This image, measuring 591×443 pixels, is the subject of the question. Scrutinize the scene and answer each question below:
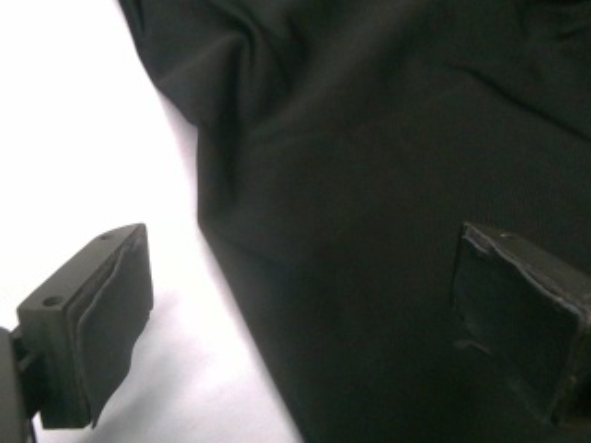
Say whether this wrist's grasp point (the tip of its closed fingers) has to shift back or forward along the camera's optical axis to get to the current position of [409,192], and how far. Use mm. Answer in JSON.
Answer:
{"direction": "forward", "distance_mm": 26}

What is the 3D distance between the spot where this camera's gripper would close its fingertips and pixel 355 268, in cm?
2.4

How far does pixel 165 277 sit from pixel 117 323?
4.0 centimetres

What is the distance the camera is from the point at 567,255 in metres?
0.140

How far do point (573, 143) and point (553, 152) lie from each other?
12mm

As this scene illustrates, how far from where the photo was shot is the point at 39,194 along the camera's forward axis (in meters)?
0.117

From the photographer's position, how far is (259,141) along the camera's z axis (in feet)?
0.464

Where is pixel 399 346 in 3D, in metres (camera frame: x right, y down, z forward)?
(0.030, 0.037, 0.120)

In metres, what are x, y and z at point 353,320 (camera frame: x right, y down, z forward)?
(0.017, 0.029, 0.120)

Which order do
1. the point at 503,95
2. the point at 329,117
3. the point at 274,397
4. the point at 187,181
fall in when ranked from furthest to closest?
the point at 503,95
the point at 329,117
the point at 187,181
the point at 274,397

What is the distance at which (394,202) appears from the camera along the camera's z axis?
141 millimetres

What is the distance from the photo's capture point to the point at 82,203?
0.388ft

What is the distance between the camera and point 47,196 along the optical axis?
0.384 feet

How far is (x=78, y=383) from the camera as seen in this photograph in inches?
2.35

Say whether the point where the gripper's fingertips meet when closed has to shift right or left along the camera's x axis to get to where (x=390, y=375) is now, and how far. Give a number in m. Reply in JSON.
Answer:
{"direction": "right", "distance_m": 0.027}

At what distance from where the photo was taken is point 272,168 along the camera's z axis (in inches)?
5.36

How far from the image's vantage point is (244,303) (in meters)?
0.115

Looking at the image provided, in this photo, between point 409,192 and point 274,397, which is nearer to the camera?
point 274,397

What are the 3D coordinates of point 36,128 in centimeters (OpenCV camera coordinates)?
(-8.7, -3.1, 12.7)

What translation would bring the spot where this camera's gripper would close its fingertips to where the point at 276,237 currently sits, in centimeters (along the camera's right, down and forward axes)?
(-0.6, -0.3, 1.2)

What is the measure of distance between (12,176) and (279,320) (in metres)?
0.094

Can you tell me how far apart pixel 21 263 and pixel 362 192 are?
108 millimetres

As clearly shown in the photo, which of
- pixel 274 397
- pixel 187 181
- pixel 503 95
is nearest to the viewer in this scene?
pixel 274 397

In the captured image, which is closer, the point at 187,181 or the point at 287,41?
the point at 187,181

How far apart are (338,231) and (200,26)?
0.102 m
